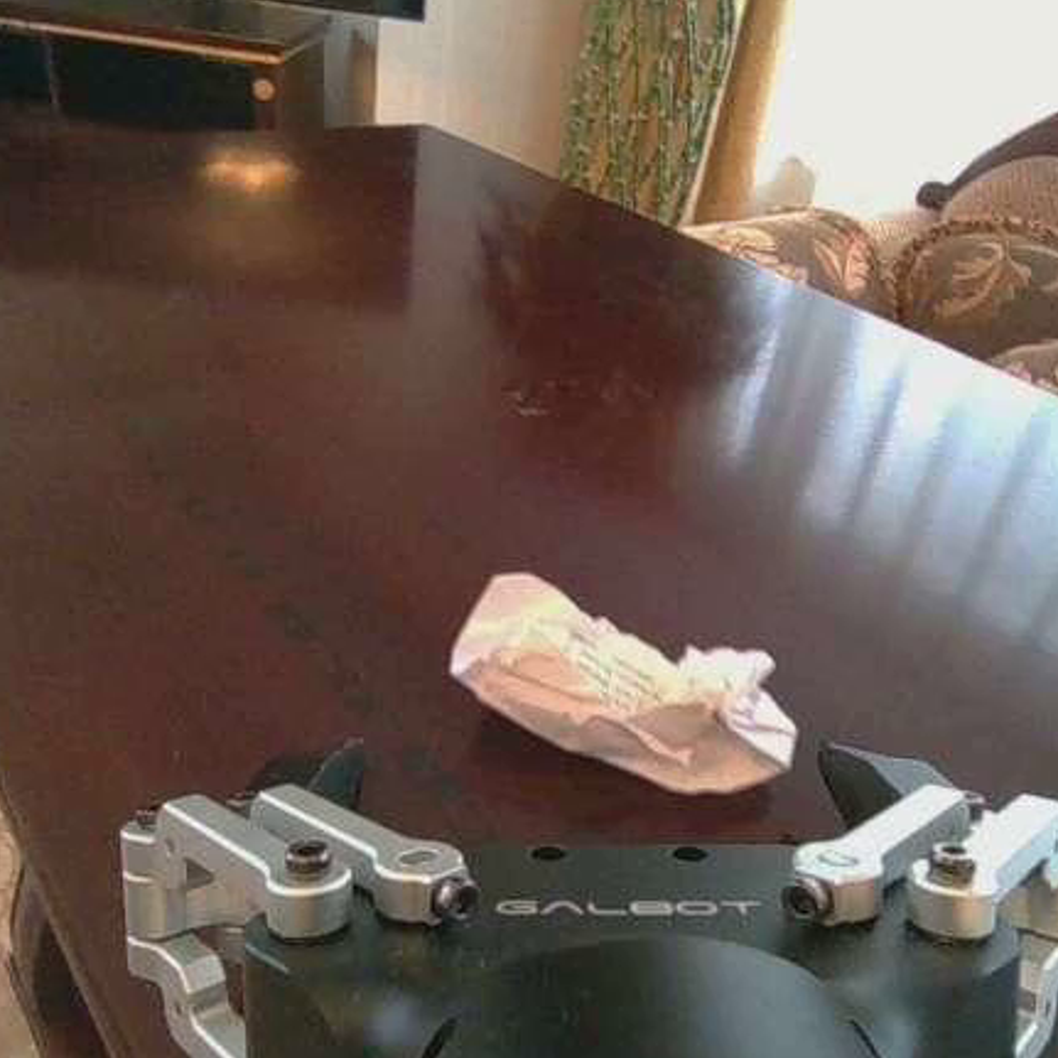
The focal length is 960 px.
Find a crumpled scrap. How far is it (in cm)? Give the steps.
Location: (619, 683)
Edge pixels: (456, 635), (794, 747)
Size in pixels = √((794 − 456)² + (747 − 635)²) = 356 px
Physical size ≈ 8.2 cm
Distance from the camera = focal length × physical size ÷ size in pixels = 960 × 8.2 ÷ 356 = 22.1 cm
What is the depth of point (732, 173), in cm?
254.6
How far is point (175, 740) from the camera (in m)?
0.216
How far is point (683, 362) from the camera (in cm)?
44.4
